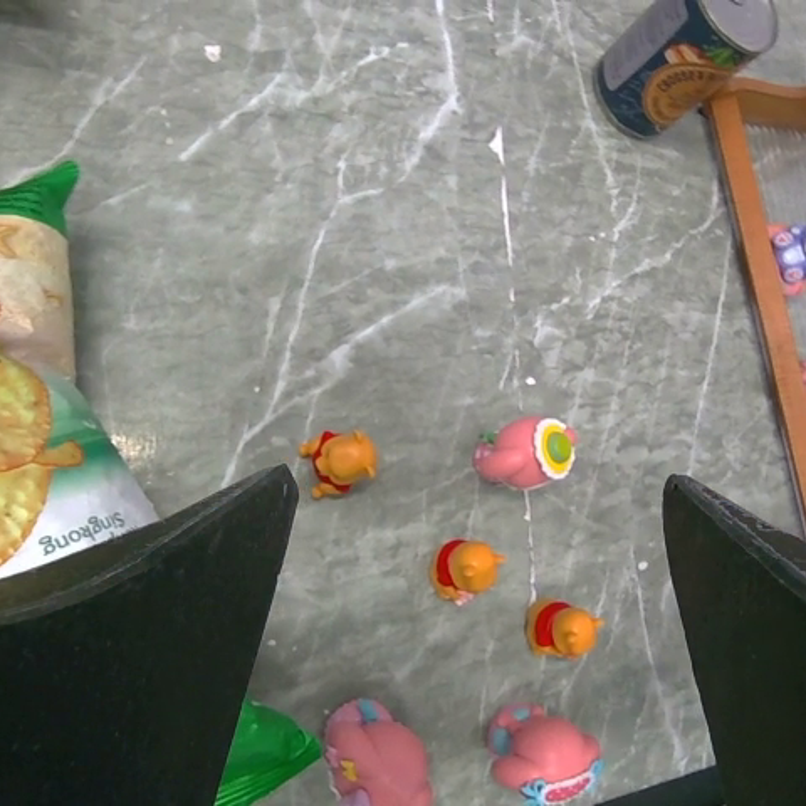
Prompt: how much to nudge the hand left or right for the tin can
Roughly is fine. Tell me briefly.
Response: Something like 12 cm right.

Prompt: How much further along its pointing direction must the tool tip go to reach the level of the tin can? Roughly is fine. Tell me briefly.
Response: About 37 cm, forward only.

